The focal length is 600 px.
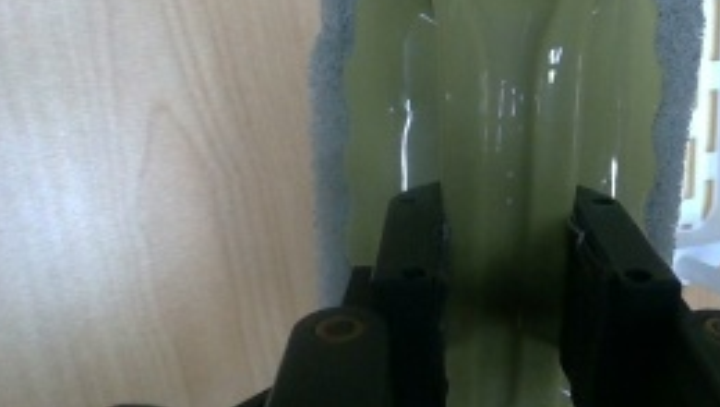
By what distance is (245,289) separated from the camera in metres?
0.192

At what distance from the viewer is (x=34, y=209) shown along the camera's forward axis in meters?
0.177

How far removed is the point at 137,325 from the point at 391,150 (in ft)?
0.389

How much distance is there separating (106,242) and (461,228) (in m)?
0.125

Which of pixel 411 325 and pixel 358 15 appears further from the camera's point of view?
pixel 358 15

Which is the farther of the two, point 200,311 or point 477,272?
point 200,311

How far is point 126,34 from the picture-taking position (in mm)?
172

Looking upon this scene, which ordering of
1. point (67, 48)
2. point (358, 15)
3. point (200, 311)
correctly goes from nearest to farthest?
point (358, 15) < point (67, 48) < point (200, 311)

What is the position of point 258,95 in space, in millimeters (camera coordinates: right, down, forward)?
(-29, -31, 181)

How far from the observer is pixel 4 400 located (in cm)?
18.6

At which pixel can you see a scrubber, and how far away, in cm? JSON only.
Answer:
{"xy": [505, 73], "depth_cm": 8.8}

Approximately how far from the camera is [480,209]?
91mm

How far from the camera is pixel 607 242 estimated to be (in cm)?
8.1

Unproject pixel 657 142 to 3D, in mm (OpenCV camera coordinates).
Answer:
(59, -12, 113)

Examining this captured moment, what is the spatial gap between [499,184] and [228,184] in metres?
0.112

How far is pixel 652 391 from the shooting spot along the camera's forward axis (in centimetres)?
7.5

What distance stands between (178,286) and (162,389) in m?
0.033

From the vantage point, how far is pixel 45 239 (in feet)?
0.587
